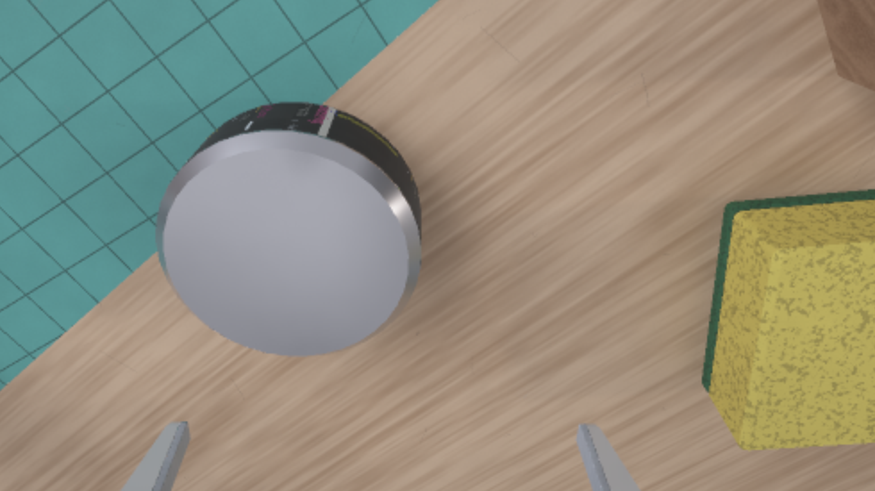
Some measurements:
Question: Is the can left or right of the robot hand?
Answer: Left

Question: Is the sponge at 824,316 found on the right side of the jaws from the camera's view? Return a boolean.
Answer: True

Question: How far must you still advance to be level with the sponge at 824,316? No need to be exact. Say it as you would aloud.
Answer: Sixty-two millimetres

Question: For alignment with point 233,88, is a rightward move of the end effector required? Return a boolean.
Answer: False

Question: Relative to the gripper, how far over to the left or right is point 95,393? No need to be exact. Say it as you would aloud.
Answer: One hundred thirty millimetres left

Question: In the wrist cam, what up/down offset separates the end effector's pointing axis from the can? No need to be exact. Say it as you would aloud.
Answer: Seven millimetres up

